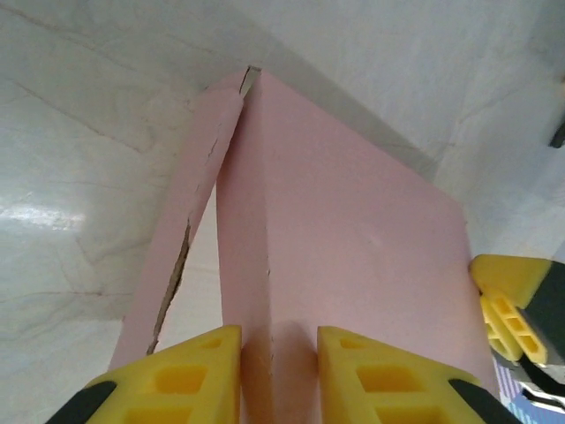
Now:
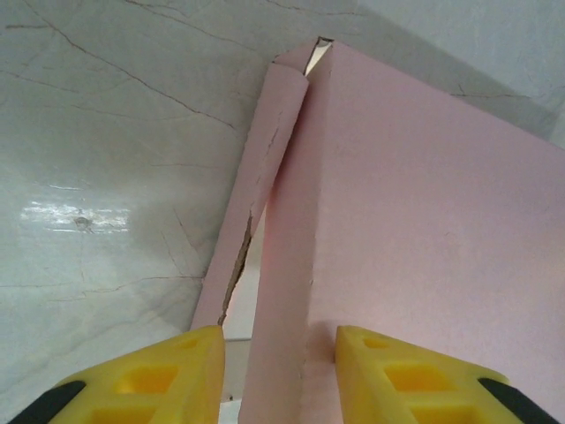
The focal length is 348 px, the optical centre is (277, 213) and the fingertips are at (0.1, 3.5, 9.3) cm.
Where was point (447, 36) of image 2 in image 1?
[349, 87]
